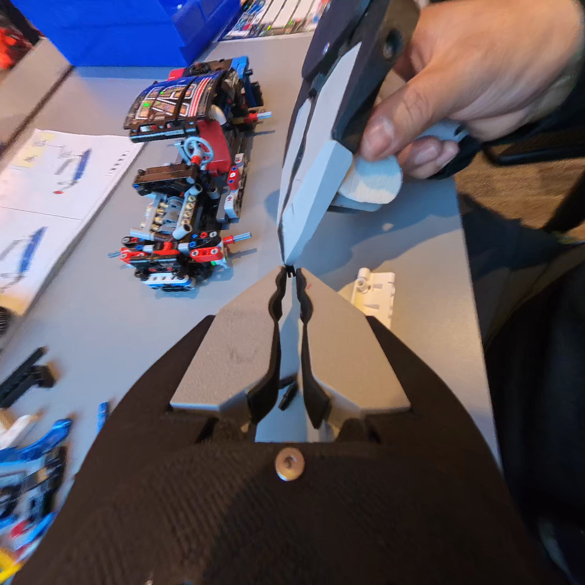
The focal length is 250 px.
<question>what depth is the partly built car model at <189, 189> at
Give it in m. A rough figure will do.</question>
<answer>Depth: 0.20 m.</answer>
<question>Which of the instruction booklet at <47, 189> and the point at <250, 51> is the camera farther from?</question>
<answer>It's the point at <250, 51>.</answer>
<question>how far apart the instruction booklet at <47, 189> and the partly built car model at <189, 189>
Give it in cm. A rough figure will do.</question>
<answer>Close to 23 cm.</answer>
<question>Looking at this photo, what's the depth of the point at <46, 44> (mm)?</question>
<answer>About 513 mm.</answer>
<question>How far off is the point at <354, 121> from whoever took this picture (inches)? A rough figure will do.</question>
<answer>Around 4 in.</answer>
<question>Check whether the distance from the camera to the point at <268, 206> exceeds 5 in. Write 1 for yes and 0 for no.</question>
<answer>1</answer>
